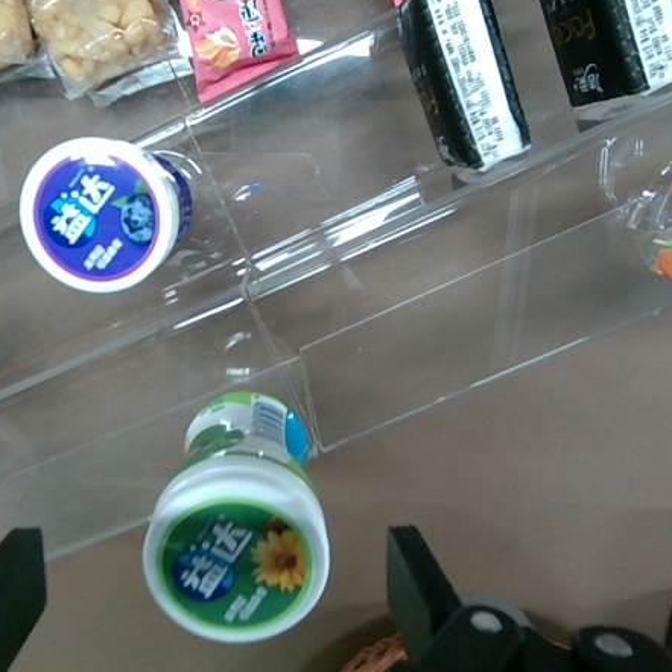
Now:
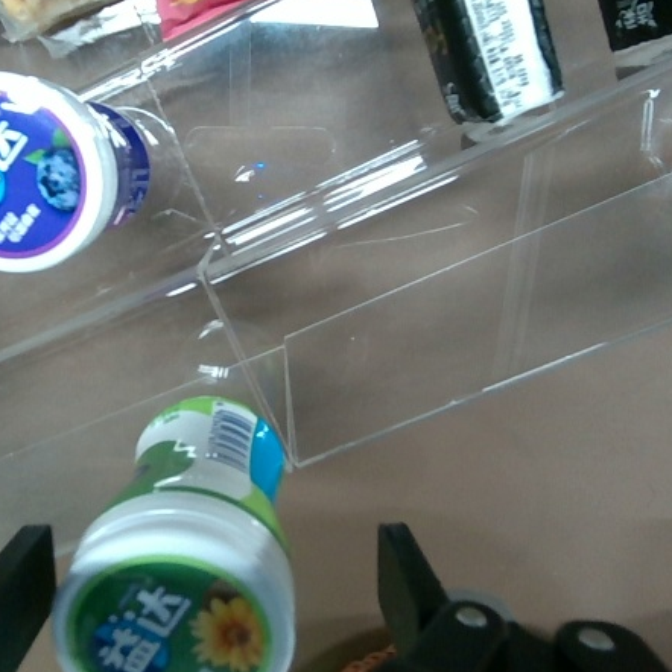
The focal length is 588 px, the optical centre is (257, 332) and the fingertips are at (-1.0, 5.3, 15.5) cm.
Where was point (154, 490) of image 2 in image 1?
[216, 456]
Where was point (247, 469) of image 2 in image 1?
[283, 444]
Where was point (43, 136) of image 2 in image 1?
[127, 185]
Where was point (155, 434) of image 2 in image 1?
[206, 421]
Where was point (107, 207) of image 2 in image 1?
[172, 240]
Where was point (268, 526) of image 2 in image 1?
[307, 484]
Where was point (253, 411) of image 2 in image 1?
[283, 403]
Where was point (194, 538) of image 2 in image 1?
[254, 485]
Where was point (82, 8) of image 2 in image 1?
[129, 70]
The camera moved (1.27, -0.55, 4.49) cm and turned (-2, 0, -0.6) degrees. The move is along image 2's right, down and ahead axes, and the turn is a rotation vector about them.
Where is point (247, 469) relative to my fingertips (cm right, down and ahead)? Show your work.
In image 1: (283, 444)
Lens distortion: small
With the camera's turn undone = (283, 444) rotated by (2, 0, 0.6) degrees = (282, 423)
Parallax in y = 423 - 469 = -46 px
Pixels from centre = 423 - 332 = 91 px
Depth = (focal length * move down - pixels from centre * move ahead) / parallax = (588 * (-0.55) - 91 * 4.49) / (-46) = (-323.4 - 408.59) / (-46) = -731.99 / (-46) = 15.9 cm
Right of the camera = (x - centre x) * depth / focal length = (247 - 257) * 15.9 / 588 = -0.3 cm
Down from the camera = (y - centre y) * depth / focal length = (469 - 332) * 15.9 / 588 = 3.7 cm
From the fingertips = (right, down, depth) - fingertips = (-0.3, 3.7, 15.9) - (-1.0, 5.3, 15.5) = (0.7, -1.6, 0.4) cm
Would closing now pinch that exact spot? maybe
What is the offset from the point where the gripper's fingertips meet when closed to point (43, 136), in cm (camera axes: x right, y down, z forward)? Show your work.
In image 1: (127, 185)
Lens distortion: small
With the camera's turn undone = (127, 185) rotated by (2, 0, 0.6) degrees = (127, 162)
Parallax in x = 127 - 43 = 84 px
Pixels from centre = 127 - 257 = -130 px
Depth = (focal length * move right - pixels from centre * move ahead) / parallax = (588 * 1.27 - (-130) * 4.49) / 84 = (746.76 - (-583.7)) / 84 = 1330.46 / 84 = 15.8 cm
Right of the camera = (x - centre x) * depth / focal length = (43 - 257) * 15.8 / 588 = -5.8 cm
Down from the camera = (y - centre y) * depth / focal length = (136 - 332) * 15.8 / 588 = -5.3 cm
From the fingertips = (right, down, depth) - fingertips = (-5.8, -5.3, 15.8) - (-1.0, 5.3, 15.5) = (-4.8, -10.6, 0.3) cm
Would closing now pinch that exact spot? no
